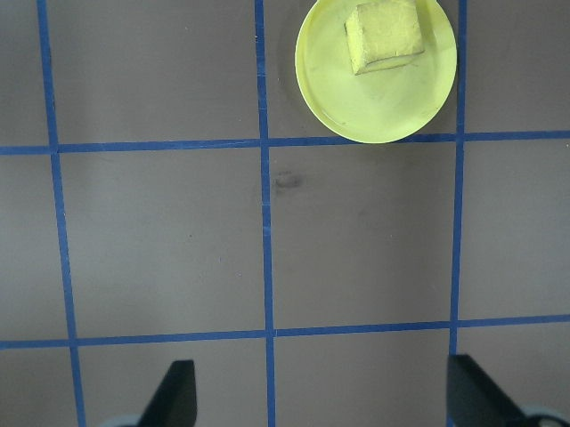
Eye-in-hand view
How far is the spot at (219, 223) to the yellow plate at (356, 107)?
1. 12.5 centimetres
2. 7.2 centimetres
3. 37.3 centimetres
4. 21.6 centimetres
4
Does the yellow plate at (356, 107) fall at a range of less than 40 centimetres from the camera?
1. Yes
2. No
2
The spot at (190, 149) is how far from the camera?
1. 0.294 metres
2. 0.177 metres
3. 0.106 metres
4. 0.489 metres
4
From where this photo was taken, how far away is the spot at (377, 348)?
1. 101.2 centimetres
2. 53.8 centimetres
2
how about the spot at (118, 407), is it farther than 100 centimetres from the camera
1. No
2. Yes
1
